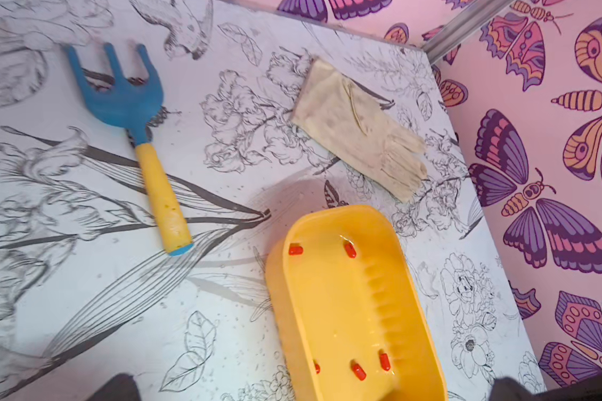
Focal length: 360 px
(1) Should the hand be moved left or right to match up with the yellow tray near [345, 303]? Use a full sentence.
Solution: The side of the gripper that the yellow tray near [345, 303] is on is the right.
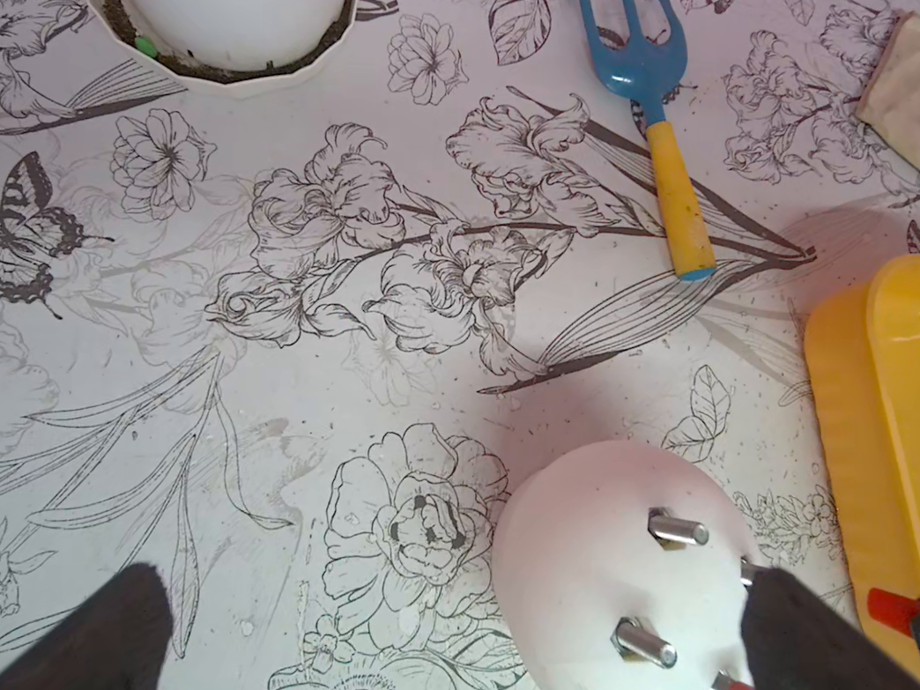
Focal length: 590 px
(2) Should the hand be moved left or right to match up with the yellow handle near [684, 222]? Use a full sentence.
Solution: The side of the gripper that the yellow handle near [684, 222] is on is the right.
